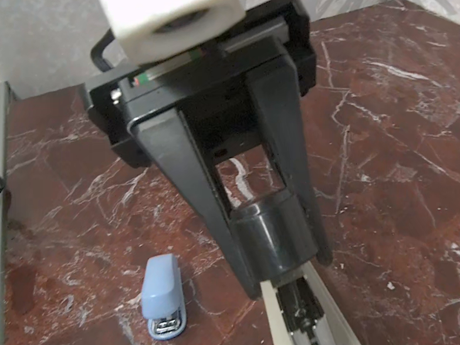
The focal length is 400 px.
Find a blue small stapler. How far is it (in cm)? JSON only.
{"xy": [161, 300], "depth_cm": 28.2}
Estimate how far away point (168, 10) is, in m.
0.09
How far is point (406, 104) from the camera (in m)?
0.51
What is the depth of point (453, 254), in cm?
34.3
